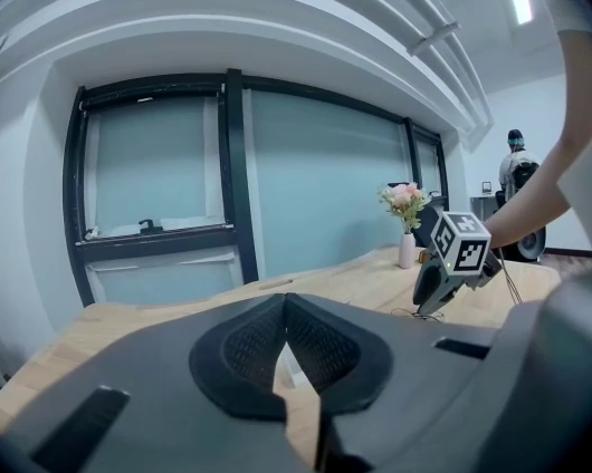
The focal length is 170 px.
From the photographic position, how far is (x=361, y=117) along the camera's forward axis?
114.2 centimetres

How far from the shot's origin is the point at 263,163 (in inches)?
34.26

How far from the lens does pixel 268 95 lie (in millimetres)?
812

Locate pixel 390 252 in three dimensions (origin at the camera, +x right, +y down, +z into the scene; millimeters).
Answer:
(457, 85, 767)

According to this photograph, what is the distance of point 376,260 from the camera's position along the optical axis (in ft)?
2.28

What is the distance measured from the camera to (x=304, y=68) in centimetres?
69.0

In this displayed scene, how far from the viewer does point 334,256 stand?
1.17m

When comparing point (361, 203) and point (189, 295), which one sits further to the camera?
point (361, 203)

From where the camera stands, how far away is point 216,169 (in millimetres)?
769

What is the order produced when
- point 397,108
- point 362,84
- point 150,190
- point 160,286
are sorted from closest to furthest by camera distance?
point 150,190 < point 160,286 < point 362,84 < point 397,108

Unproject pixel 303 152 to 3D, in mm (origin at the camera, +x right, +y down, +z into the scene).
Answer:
(49, -522, 963)

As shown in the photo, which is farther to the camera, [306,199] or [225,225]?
[306,199]

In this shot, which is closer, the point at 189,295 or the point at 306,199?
the point at 189,295

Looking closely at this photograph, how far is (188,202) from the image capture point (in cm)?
73.8

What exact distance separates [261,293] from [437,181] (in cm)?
260.1

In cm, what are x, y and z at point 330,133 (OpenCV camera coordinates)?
(24.5, -71.3, 103.0)

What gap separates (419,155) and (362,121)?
97.1cm

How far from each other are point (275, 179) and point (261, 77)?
2.108 ft

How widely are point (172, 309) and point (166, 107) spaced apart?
0.96 m

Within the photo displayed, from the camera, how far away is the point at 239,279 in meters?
0.89

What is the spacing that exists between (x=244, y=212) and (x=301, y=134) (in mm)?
623

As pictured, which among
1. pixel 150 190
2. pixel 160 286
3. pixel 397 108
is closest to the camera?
pixel 150 190

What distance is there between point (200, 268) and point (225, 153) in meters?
0.59
